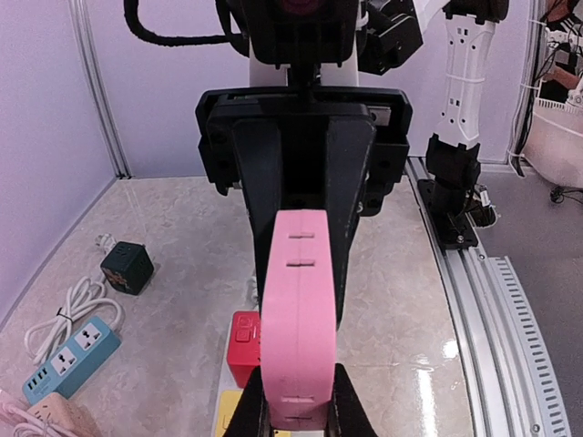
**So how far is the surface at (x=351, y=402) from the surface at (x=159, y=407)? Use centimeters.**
33.2 cm.

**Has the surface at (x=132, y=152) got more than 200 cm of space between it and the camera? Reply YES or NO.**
NO.

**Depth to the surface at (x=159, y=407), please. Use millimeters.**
302 mm.

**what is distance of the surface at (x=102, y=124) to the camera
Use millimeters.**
712 mm.

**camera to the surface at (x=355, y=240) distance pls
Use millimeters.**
509 mm.

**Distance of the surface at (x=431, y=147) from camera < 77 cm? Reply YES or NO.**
YES.

